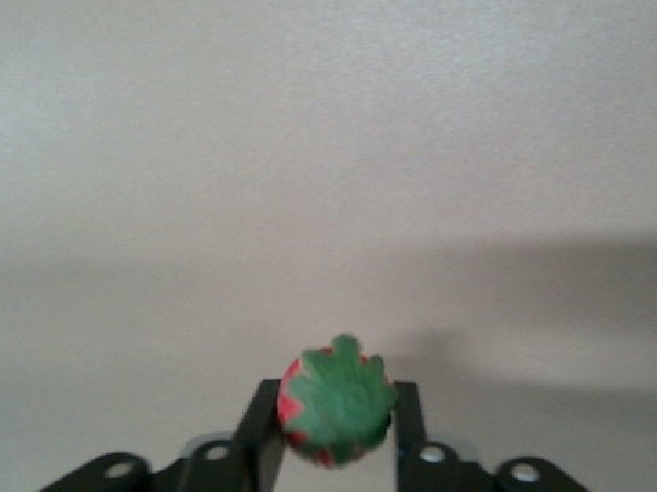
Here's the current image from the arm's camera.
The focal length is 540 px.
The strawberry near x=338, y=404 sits 3.1 cm from the gripper's fingertips.
